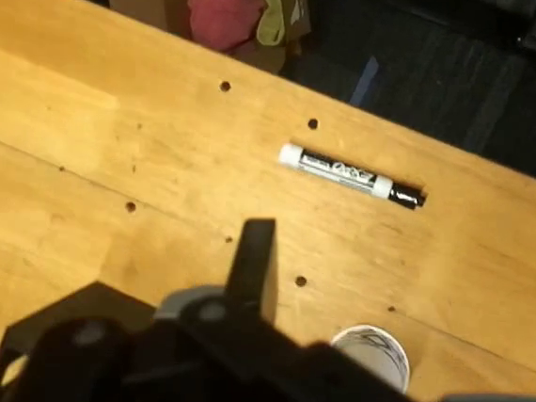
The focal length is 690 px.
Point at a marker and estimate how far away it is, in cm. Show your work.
Location: (304, 160)
Edge pixels: (280, 151), (424, 201)
Size in the image = √((424 − 280)² + (201 − 151)²) = 152 px
Real size ≈ 12.1 cm
Depth = focal length × real size / size in the image = 690 × 12.1 / 152 = 54.9 cm
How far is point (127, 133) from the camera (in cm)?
58.7
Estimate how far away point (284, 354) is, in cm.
9.8
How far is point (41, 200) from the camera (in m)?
0.60
